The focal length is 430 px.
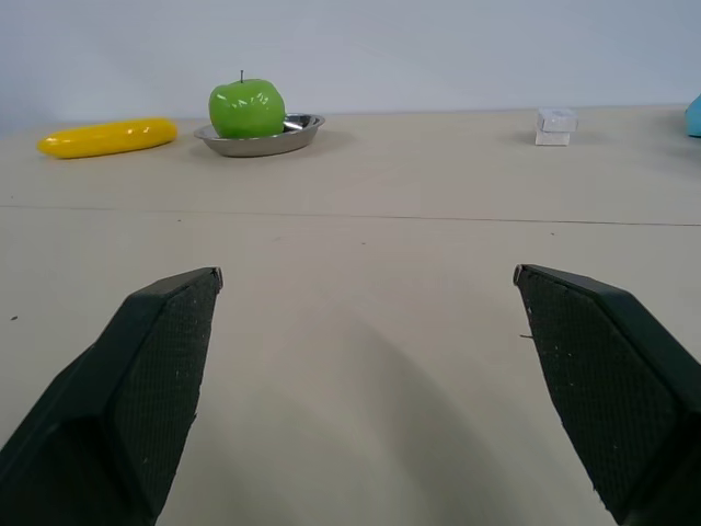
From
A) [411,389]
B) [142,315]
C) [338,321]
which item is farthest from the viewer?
[338,321]

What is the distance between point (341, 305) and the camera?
186 millimetres

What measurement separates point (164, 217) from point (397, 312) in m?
0.21

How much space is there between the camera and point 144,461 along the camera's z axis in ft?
0.21

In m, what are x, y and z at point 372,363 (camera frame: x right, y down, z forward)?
(0.010, 0.036, 0.151)

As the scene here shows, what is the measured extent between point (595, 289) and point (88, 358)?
8.4cm

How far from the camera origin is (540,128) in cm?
40.6

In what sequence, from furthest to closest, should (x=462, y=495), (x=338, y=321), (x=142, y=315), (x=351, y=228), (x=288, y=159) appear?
(x=288, y=159) → (x=351, y=228) → (x=338, y=321) → (x=462, y=495) → (x=142, y=315)

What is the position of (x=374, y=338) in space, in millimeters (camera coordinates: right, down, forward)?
(11, 29, 163)

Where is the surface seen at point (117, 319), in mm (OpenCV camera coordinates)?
(-37, 10, 70)

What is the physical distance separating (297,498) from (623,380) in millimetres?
79

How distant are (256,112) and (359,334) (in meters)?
0.35

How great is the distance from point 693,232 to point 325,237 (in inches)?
7.90

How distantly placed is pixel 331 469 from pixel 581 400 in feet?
0.22

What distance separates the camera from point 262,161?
0.43 metres

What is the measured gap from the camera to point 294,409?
133 millimetres

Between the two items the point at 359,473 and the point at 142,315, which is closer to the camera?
the point at 142,315

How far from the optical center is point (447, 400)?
132 millimetres

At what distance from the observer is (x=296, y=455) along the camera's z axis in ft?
0.39

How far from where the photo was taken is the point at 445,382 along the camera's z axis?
0.14 metres

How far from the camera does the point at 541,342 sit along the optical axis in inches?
3.61

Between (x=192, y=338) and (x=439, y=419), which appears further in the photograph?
(x=439, y=419)
